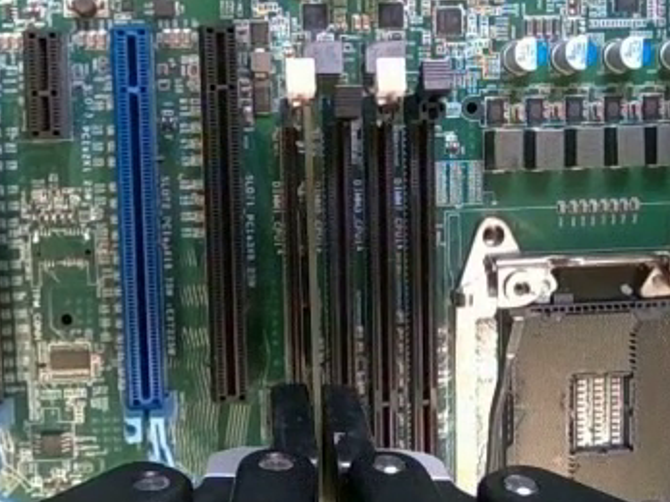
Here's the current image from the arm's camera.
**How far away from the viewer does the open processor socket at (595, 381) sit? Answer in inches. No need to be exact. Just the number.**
8

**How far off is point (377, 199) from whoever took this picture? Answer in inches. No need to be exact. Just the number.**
7

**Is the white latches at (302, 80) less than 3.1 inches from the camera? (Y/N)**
N

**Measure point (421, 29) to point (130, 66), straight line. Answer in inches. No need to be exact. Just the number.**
3

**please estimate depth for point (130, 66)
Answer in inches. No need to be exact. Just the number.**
7

